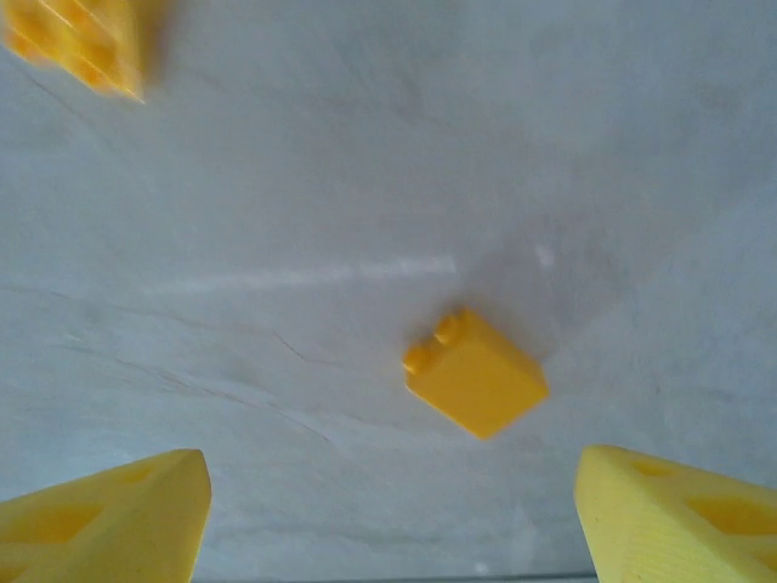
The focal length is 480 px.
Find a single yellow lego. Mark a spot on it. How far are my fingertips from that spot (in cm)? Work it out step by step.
Where the fingertips would meet: pixel (390, 473), depth: about 9.3 cm
Single yellow lego: pixel (475, 371), depth: about 15.7 cm
Ahead = object depth - fingertip depth = 15.7 - 9.3 = 6.4 cm
Right of the fingertips: about 2.9 cm
Down from the fingertips: about -1.0 cm
Total distance = sqrt(ahead^2 + right^2 + down^2) = sqrt(6.4^2 + 2.9^2 + (-1.0)^2) = 7.1 cm
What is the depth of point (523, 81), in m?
0.126
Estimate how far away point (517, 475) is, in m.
0.204
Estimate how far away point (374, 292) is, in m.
0.160
